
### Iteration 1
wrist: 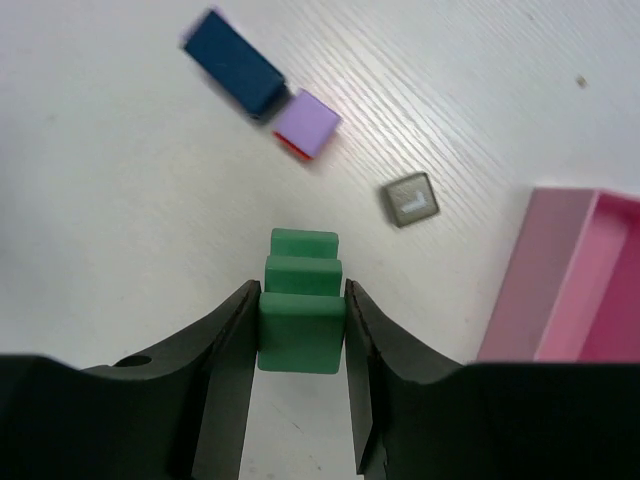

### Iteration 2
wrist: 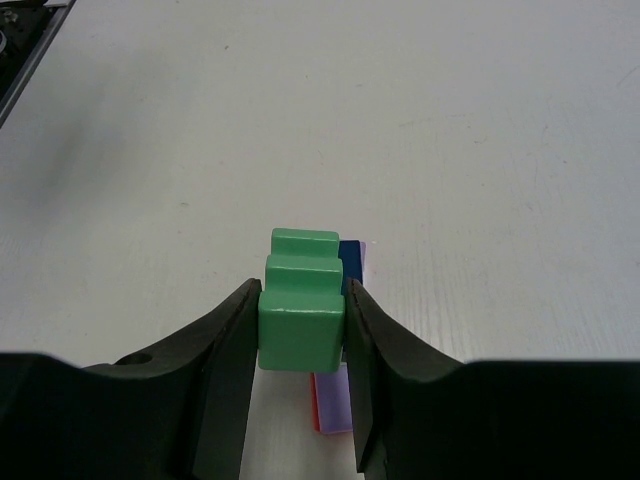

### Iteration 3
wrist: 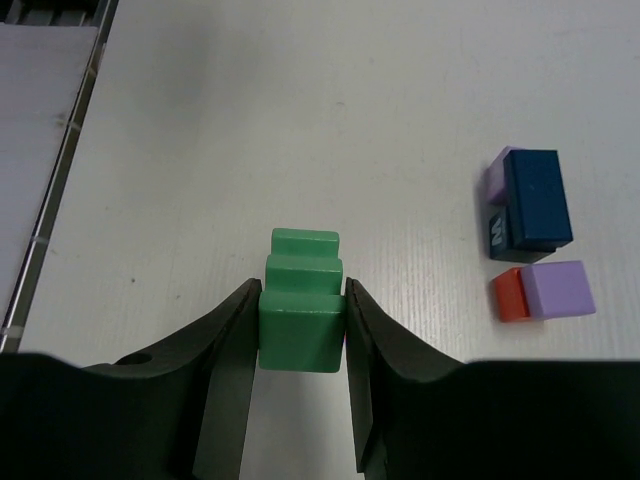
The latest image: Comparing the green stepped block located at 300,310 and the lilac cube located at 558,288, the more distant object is the lilac cube.
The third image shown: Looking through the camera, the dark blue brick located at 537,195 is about 22.9 centimeters away.
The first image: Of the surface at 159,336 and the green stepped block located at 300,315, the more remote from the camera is the surface at 159,336.
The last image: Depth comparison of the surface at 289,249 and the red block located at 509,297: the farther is the red block located at 509,297.
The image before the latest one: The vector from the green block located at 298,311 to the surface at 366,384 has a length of 5.0 centimeters.
